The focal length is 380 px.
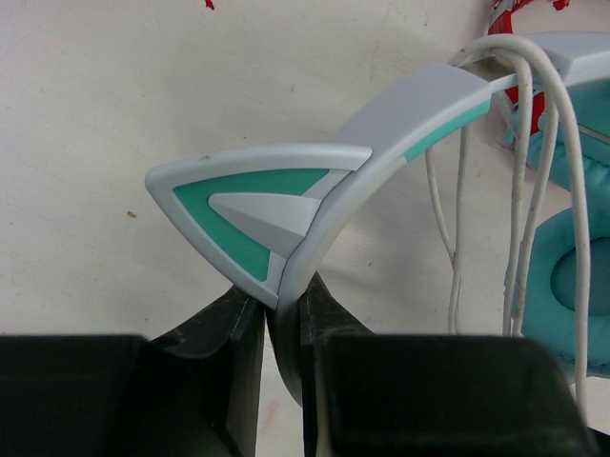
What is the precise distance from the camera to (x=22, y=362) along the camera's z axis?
1.30 inches

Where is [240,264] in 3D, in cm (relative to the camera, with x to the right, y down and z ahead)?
(-1.5, 0.9, 10.1)

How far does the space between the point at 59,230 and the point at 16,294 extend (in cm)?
5.6

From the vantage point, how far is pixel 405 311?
30.6 cm

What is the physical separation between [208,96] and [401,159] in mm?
226

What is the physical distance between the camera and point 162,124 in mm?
276

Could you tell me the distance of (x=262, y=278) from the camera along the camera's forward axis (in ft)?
0.343

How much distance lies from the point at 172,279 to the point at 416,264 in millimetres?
193

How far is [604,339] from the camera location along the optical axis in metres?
0.154

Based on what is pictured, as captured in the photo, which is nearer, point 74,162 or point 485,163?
point 74,162

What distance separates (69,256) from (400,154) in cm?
26.9

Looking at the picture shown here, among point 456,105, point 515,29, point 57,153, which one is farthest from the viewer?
point 515,29

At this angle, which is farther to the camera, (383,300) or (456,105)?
(383,300)

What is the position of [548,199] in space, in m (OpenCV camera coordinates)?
(0.214, -0.028, 0.316)

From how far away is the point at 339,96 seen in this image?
0.290m

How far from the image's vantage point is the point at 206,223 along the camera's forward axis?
3.70 inches

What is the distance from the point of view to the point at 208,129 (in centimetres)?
28.0
